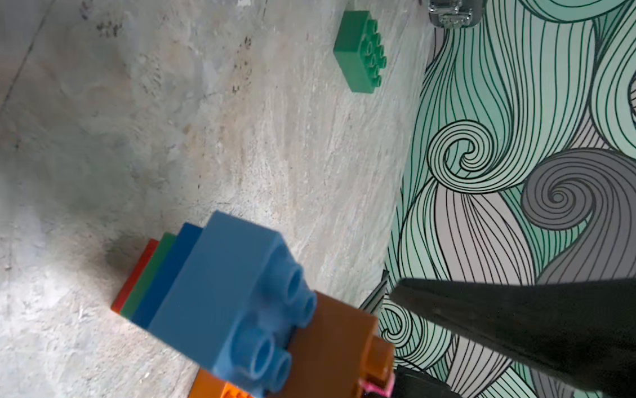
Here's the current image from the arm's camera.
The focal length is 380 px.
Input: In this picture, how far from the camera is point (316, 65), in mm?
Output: 276
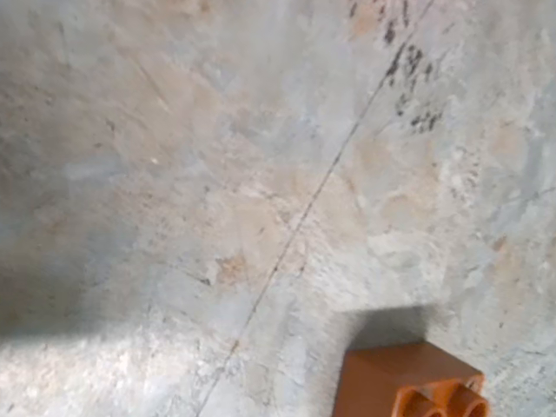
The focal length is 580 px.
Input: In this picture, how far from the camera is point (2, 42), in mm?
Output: 93
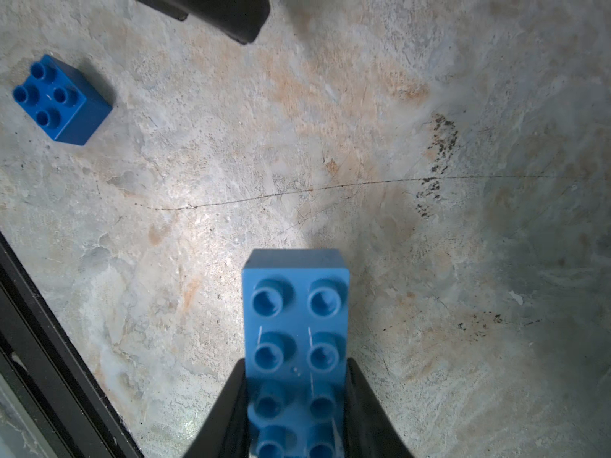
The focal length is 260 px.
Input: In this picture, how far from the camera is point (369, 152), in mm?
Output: 160
